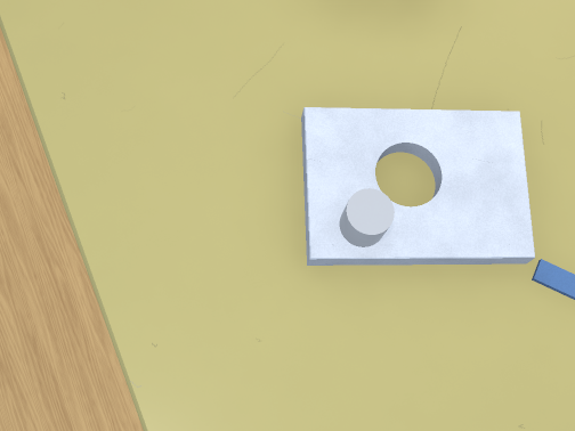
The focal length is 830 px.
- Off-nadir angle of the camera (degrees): 19 deg
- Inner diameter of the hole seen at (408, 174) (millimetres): 35 mm
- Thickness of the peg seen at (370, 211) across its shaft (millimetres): 23 mm
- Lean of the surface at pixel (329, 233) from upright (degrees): 90 deg
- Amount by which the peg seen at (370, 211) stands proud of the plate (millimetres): 22 mm
